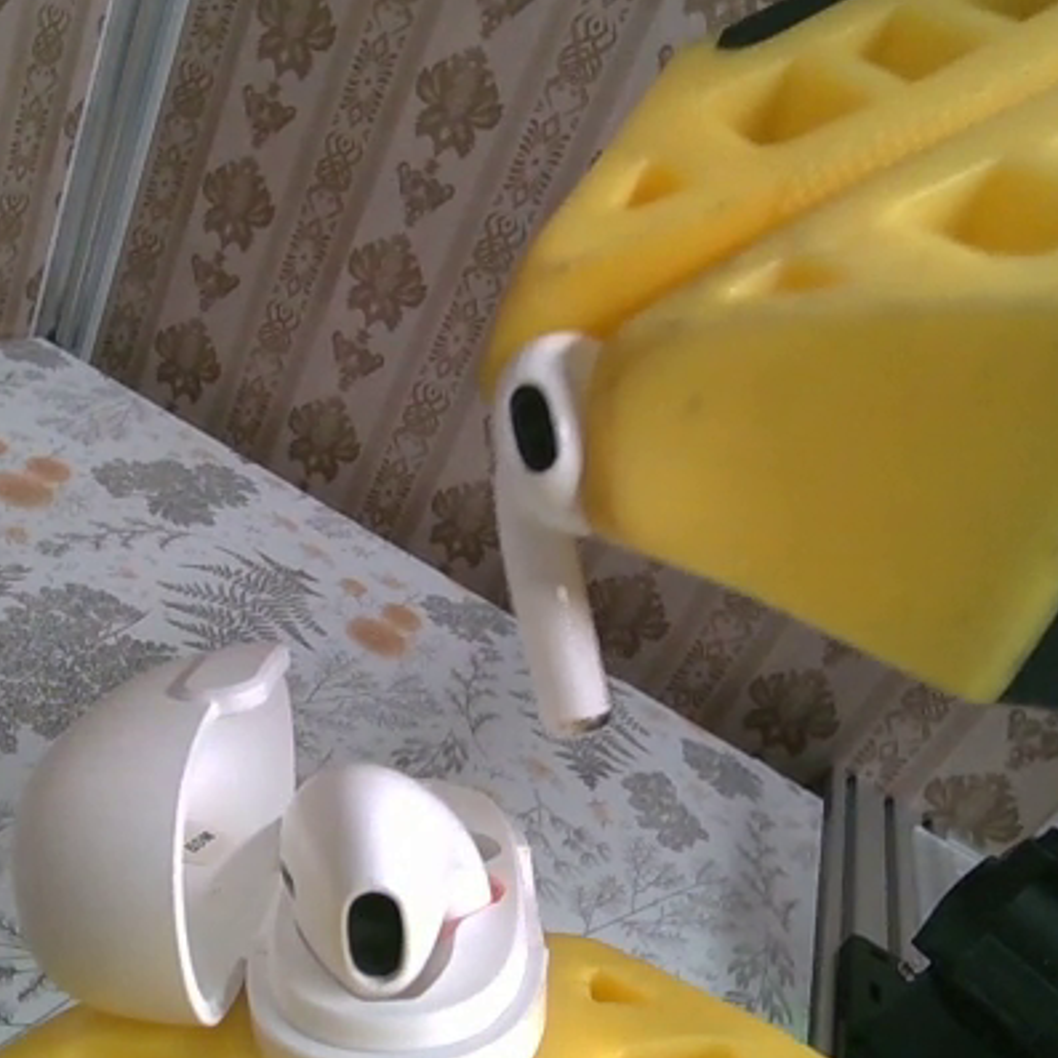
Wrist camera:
If you had to point to where the lid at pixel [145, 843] is, would you point left or right of centre?
a) left
b) right
Answer: a
Which side of the earbud at pixel [382, 864], left or right in the image, would need padding to protect it from a sideways knock against the lid?
a) right
b) left
Answer: b
